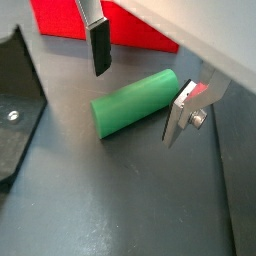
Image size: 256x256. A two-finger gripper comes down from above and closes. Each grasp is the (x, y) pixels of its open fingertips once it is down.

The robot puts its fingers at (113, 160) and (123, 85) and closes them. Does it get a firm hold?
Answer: Yes

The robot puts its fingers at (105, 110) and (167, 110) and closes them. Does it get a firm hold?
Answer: No

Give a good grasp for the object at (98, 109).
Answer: [[116, 86], [160, 137]]

